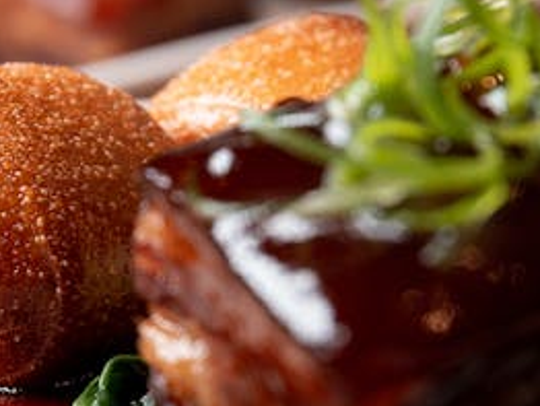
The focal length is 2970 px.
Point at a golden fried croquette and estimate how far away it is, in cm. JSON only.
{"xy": [260, 73], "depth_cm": 43.0}
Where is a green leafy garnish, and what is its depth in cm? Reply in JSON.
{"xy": [442, 99], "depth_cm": 34.4}
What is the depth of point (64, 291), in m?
0.400
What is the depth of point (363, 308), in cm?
32.6
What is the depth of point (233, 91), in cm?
42.9
